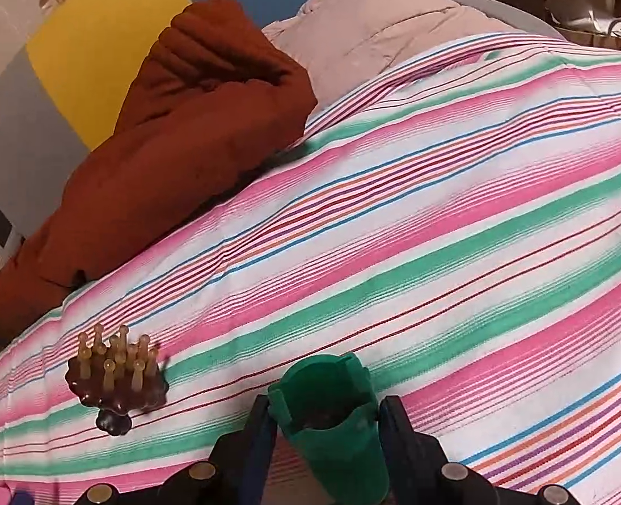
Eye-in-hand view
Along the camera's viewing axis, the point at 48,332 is 298 mm out.
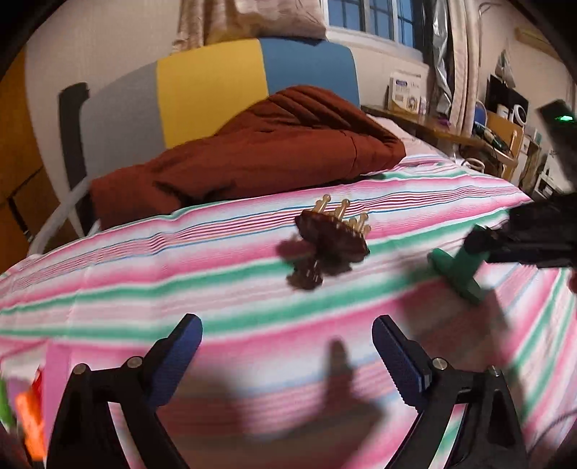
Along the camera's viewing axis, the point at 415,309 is 154 mm out.
